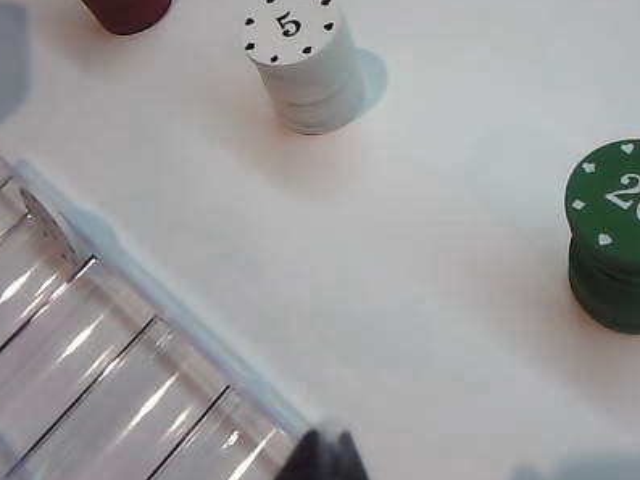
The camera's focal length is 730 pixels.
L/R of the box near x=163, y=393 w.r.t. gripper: Left
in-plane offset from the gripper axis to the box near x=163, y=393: 7.4 cm to the left; 12.5 cm down
